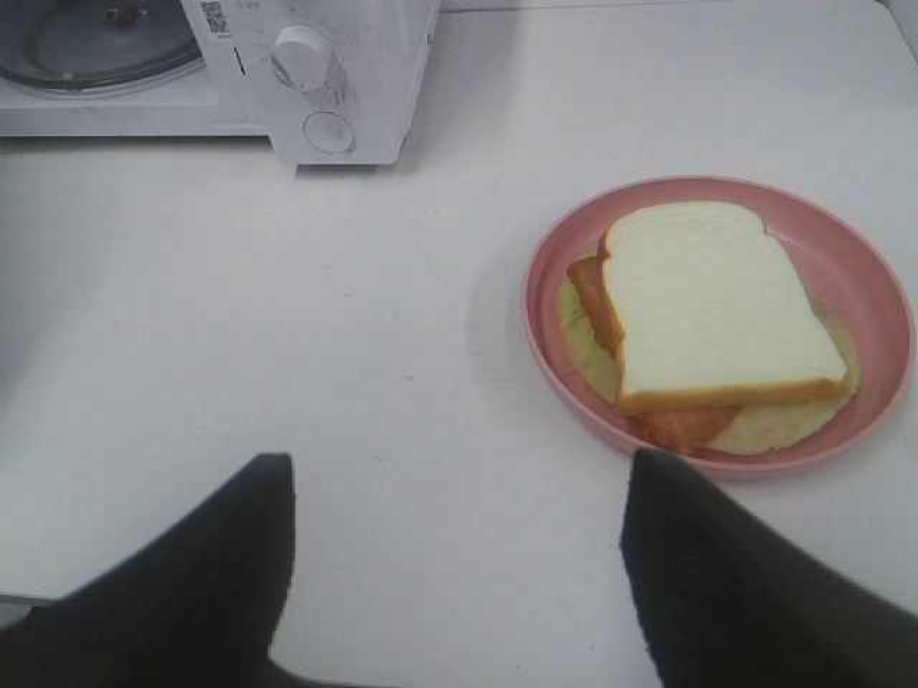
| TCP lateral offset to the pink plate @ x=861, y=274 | 24cm right. |
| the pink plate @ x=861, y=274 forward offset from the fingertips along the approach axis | 29cm. |
